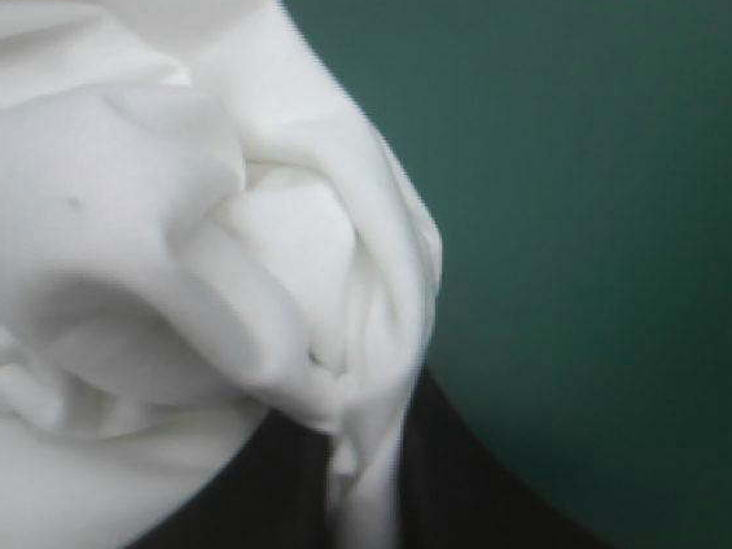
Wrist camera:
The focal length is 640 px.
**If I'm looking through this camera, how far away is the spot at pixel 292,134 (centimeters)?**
12.9 cm

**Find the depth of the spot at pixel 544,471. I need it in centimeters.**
15.1 cm

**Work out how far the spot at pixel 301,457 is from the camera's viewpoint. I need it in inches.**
3.3 in

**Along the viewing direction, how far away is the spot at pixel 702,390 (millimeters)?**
155 mm

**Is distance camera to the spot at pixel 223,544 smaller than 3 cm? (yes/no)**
no

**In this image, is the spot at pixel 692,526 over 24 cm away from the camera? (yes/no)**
no

